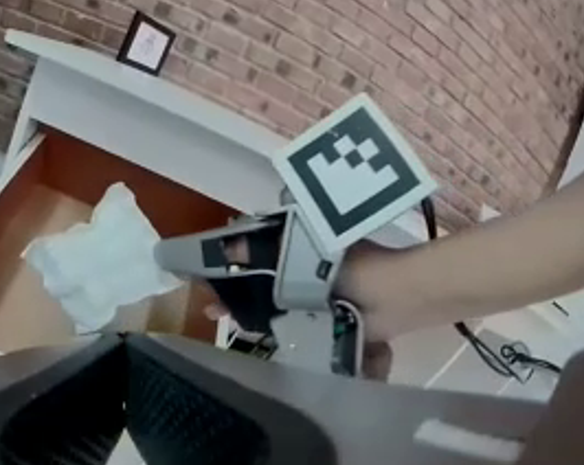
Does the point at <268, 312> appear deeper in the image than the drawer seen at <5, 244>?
No

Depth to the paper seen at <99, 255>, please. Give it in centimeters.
23.6 centimeters

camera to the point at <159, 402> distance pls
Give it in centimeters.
9.1 centimeters

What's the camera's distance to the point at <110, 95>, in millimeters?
297 millimeters

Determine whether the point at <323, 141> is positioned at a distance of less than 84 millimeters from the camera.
No

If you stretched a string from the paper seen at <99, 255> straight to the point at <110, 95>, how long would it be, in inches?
7.3 inches

